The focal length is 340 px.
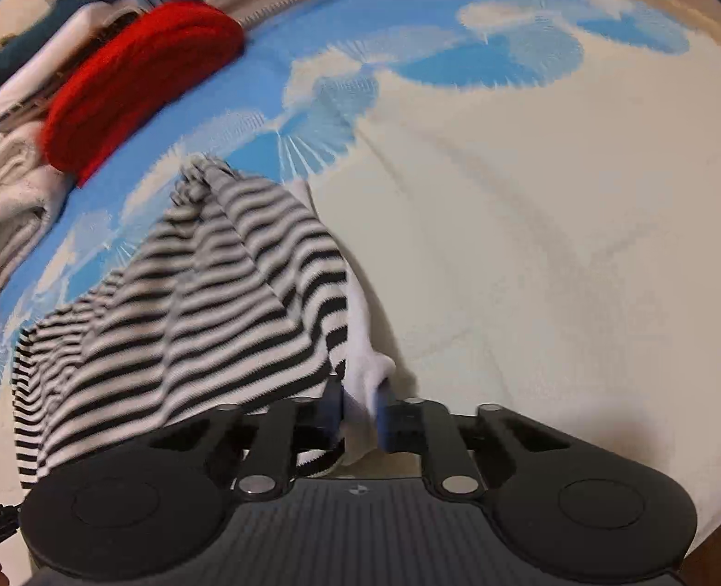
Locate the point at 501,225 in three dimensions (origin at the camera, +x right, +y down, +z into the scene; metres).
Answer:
(0.087, -0.042, 0.200)

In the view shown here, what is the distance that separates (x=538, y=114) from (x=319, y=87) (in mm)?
266

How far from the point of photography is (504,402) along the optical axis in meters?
0.153

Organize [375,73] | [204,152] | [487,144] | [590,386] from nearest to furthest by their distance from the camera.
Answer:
[590,386] < [487,144] < [375,73] < [204,152]

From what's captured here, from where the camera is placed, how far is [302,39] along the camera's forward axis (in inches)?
20.71

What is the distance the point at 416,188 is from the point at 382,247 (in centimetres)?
5.5

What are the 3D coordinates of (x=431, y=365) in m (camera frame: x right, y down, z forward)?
(0.037, 0.038, 0.176)

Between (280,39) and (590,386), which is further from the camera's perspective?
(280,39)

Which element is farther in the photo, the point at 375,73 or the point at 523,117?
the point at 375,73

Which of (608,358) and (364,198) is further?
(364,198)

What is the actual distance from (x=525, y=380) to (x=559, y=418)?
27mm

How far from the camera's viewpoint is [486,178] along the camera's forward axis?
0.729 feet

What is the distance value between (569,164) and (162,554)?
282mm

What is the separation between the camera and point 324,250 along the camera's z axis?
17.8cm

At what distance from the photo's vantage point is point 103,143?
621 mm

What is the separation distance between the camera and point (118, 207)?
451 millimetres

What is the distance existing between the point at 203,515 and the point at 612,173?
0.283 metres

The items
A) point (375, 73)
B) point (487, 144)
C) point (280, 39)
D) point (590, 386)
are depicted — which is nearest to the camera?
point (590, 386)

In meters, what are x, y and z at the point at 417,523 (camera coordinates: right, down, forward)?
(0.009, 0.038, 0.047)

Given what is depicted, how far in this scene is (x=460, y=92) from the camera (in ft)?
0.932

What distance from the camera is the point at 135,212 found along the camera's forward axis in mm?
411

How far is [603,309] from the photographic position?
15.4cm
